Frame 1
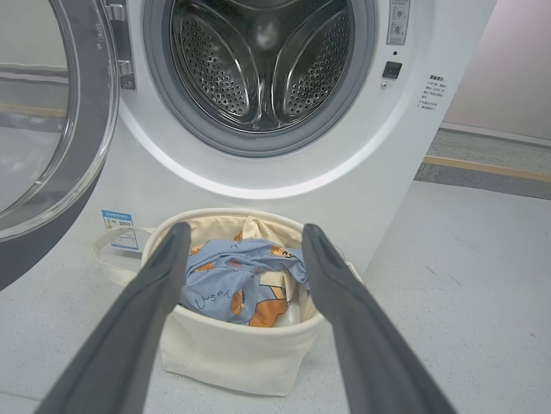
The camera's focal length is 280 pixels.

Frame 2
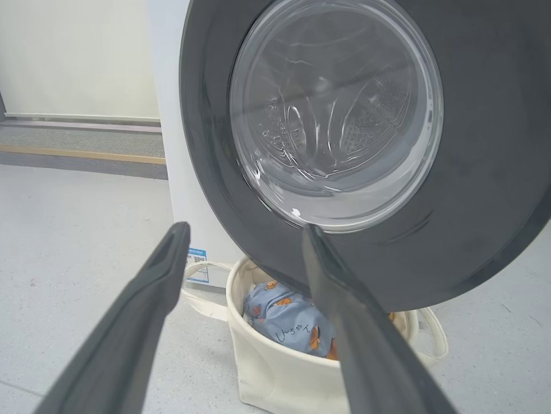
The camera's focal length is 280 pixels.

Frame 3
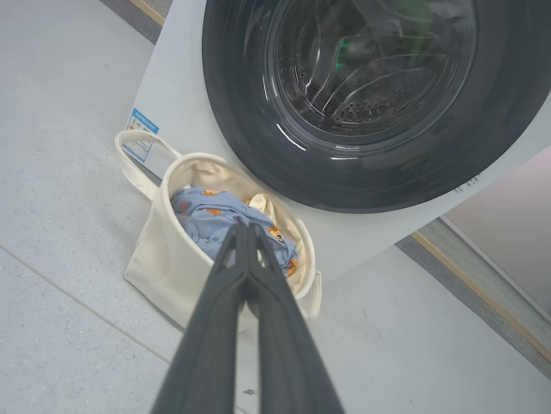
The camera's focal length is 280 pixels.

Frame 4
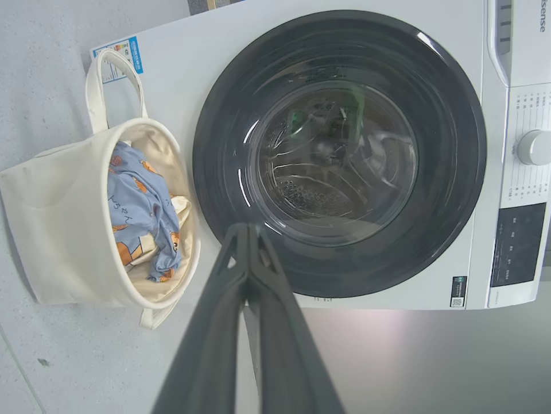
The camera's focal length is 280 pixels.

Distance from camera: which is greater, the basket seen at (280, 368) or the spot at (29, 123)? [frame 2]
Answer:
spot at (29, 123)
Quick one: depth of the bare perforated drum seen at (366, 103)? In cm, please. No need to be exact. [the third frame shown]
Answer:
49
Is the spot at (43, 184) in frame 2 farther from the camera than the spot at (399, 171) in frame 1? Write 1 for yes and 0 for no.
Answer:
1
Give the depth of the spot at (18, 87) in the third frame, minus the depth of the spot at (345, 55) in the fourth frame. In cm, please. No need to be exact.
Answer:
18
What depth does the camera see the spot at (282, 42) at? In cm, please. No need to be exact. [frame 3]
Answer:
47
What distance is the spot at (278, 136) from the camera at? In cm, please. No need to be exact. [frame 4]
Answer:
55
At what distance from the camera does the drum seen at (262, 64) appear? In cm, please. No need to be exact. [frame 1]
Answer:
76
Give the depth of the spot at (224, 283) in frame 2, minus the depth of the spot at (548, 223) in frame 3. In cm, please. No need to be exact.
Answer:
-73
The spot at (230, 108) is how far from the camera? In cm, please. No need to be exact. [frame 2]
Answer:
49
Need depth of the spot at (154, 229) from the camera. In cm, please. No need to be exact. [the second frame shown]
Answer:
100
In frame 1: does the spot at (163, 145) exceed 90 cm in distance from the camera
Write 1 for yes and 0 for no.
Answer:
0
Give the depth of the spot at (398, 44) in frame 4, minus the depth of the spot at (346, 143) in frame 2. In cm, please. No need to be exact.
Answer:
-9
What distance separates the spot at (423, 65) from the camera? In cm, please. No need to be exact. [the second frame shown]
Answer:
42
